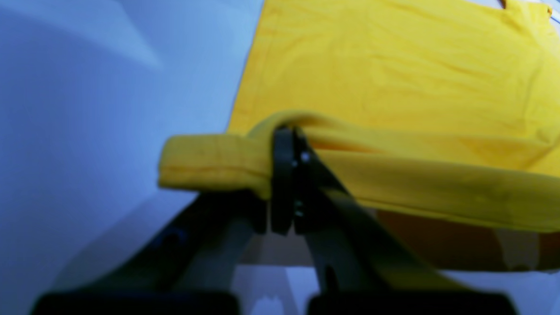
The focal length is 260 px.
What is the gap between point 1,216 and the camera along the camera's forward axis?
0.192 metres

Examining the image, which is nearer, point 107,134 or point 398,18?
point 107,134

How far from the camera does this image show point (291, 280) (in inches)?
8.85

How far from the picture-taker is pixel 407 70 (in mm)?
344

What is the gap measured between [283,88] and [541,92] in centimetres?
39.9

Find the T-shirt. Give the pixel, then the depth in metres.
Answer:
(395, 77), 0.336 metres

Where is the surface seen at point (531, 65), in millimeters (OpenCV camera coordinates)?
(398, -146, 399)

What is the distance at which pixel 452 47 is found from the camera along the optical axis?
38.0 centimetres

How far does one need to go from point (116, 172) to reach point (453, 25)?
0.505m

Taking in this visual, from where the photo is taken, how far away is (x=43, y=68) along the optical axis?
240 millimetres

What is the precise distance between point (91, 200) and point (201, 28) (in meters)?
0.220

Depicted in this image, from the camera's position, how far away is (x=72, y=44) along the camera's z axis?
25.7 cm

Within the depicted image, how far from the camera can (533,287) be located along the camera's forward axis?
25.7 centimetres

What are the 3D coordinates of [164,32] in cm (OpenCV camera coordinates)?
(-13.2, -14.3, 28.9)

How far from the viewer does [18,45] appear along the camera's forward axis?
240 mm

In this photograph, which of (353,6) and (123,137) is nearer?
(123,137)

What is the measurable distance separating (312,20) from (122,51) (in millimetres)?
236

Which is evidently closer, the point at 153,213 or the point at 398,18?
the point at 153,213
